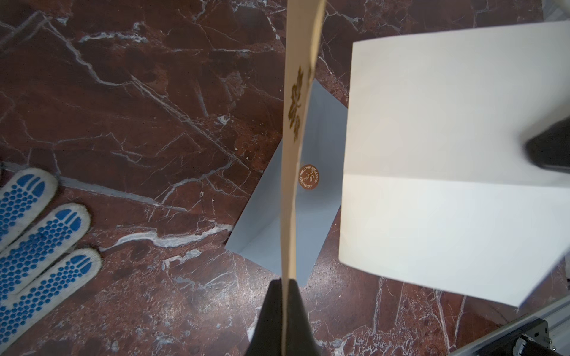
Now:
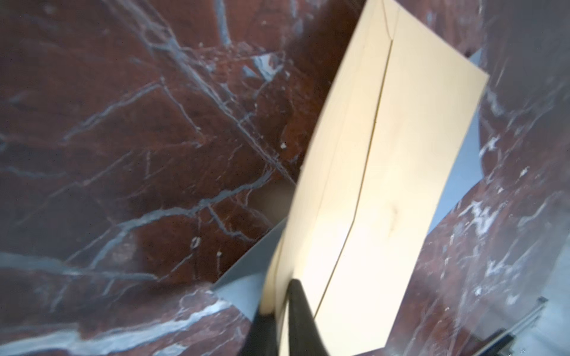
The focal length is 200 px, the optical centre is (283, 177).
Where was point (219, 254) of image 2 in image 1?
[213, 200]
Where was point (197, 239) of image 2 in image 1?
[202, 192]
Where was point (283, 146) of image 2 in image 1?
[236, 149]
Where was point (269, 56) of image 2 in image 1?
[223, 116]
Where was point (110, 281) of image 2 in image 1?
[168, 209]
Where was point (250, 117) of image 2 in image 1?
[219, 139]
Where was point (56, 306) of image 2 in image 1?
[150, 219]
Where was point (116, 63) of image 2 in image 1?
[171, 129]
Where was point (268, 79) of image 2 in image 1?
[224, 124]
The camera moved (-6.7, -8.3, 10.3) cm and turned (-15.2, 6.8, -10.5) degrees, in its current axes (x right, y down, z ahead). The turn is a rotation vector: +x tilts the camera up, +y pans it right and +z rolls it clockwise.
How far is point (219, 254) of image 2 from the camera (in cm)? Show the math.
Match in image 1: (213, 200)
Lens distortion: small
Without the rotation = (213, 200) rotated by (15.2, -6.8, 10.5) degrees = (186, 130)
Disparity in y = 130 - 254 = -124 px
Pixels from centre = 130 - 177 = -47 px
Depth = (focal length * move down - pixels from centre * move ahead) / disparity = (200 * (-8.3) - (-47) * 10.3) / (-124) = (-1660 - (-484.1)) / (-124) = -1175.9 / (-124) = 9.5 cm
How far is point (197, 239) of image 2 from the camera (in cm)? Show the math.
Match in image 1: (202, 192)
Lens distortion: small
Without the rotation = (202, 192) rotated by (15.2, -6.8, 10.5) degrees = (174, 119)
Disparity in y = 119 - 239 = -120 px
Pixels from centre = 119 - 177 = -58 px
Depth = (focal length * move down - pixels from centre * move ahead) / disparity = (200 * (-8.3) - (-58) * 10.3) / (-120) = (-1660 - (-597.4)) / (-120) = -1062.6 / (-120) = 8.9 cm
